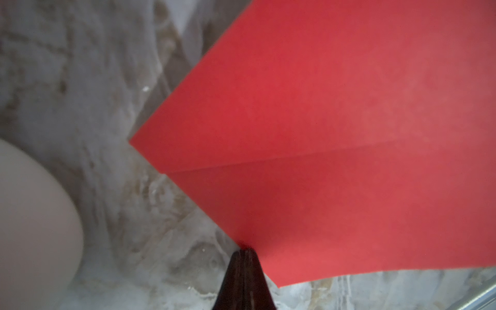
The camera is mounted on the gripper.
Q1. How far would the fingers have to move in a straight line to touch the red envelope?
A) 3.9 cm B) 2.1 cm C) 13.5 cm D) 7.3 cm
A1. D) 7.3 cm

